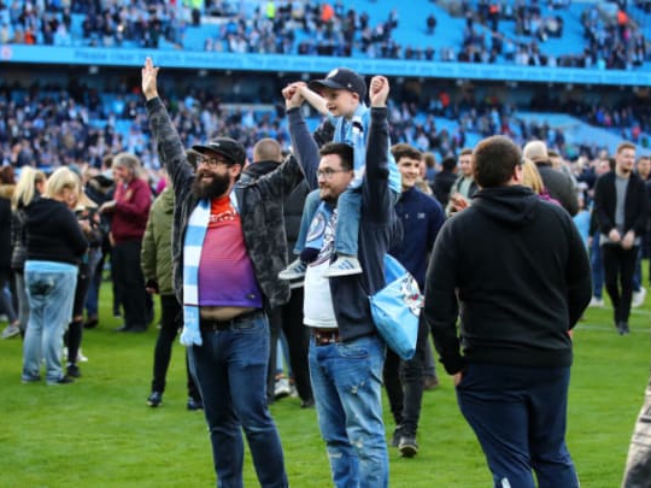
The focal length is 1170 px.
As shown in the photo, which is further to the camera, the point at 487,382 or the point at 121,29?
the point at 121,29

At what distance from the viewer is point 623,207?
1323 cm

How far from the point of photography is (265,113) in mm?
41913

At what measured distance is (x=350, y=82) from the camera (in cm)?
551

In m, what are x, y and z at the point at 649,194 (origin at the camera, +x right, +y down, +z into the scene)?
(3.94, -0.60, 14.27)

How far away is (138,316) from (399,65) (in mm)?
31236

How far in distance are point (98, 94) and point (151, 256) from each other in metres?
31.1

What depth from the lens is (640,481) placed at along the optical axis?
14.6ft

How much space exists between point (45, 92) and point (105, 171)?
24899 mm

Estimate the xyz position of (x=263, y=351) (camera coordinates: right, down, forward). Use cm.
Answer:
(-31, 54, 587)

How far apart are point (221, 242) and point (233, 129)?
3402cm

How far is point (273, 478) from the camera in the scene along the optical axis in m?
5.78

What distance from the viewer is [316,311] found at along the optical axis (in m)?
5.63

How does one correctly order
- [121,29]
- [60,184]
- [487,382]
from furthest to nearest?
[121,29]
[60,184]
[487,382]

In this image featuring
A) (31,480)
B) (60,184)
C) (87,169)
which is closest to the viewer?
(31,480)

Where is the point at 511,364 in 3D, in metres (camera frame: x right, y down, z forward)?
(0.77, 0.50, 4.85)

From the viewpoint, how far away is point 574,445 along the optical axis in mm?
7980

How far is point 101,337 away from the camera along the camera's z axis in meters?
14.1

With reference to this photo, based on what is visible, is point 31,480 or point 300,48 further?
point 300,48

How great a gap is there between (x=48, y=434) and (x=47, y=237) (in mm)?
2475

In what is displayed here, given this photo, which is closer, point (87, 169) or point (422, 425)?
point (422, 425)

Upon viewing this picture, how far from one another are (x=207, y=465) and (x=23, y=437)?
1.75 metres

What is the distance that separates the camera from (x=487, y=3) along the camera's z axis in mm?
52696
